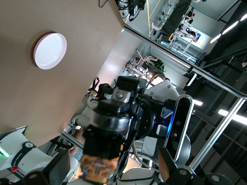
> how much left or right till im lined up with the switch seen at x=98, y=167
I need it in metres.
Left: 0.027m
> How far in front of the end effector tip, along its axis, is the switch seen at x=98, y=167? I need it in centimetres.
Around 4.2cm
